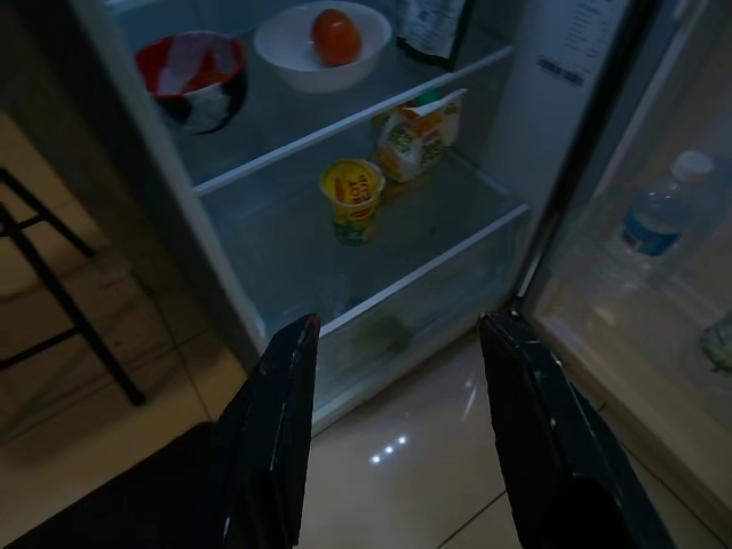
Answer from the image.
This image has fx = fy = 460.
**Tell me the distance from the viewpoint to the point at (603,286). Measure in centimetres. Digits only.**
67.4

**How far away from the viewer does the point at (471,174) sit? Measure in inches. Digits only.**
32.4

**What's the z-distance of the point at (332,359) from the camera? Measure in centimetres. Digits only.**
69.0

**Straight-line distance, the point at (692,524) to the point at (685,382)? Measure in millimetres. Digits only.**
309

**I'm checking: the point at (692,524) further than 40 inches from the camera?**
No

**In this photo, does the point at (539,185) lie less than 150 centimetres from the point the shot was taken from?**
Yes

